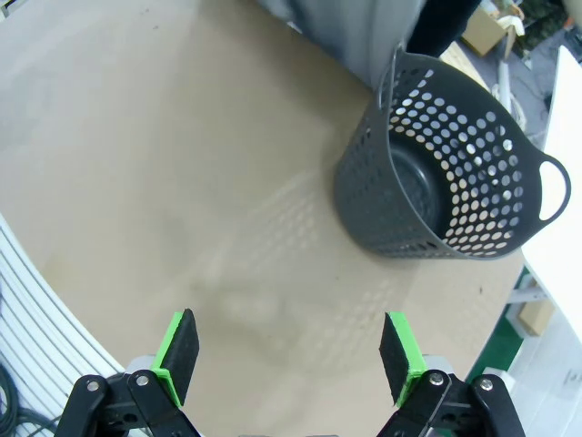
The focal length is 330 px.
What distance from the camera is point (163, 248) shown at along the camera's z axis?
41.3 cm

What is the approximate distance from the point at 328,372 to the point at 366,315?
0.326 ft

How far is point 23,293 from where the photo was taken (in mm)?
349

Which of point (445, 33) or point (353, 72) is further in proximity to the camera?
point (353, 72)

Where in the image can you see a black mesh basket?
[412, 163]

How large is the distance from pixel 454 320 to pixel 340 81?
456 millimetres

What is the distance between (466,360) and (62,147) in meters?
0.744

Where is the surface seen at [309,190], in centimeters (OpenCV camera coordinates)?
(2.7, -5.5, 47.7)

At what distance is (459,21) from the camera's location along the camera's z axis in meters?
0.372

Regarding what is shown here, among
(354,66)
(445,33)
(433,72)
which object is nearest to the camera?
(433,72)

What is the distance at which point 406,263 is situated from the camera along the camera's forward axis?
1.604ft

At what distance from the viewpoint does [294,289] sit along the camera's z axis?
44.2cm

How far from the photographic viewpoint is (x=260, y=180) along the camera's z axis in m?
0.463

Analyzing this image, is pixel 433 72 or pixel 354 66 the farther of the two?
pixel 354 66

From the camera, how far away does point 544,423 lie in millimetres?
905

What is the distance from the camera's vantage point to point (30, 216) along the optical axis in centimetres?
37.2

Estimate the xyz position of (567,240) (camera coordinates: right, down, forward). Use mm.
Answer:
(709, 32, 627)

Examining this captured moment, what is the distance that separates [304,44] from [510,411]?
1.998 ft
